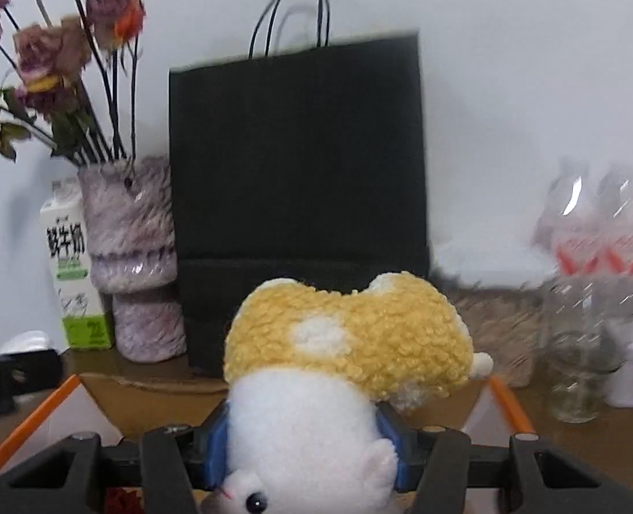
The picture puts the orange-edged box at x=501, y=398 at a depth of 25 centimetres.
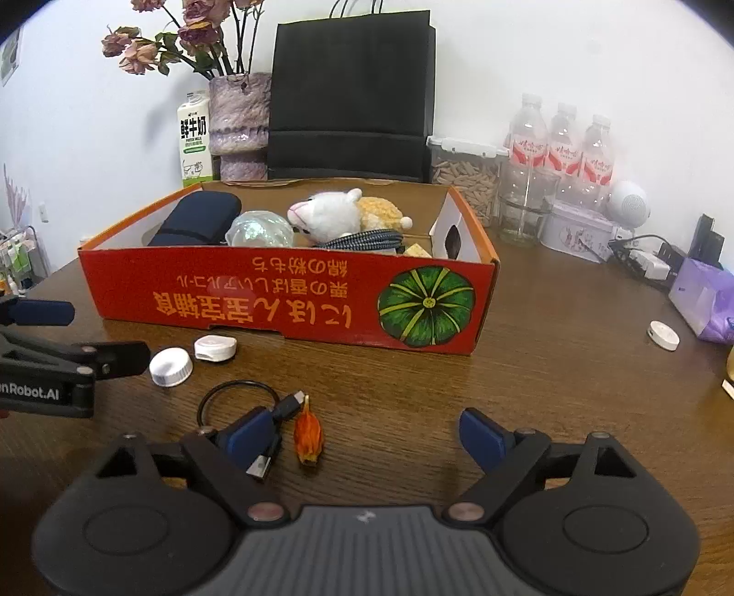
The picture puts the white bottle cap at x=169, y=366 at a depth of 19 centimetres.
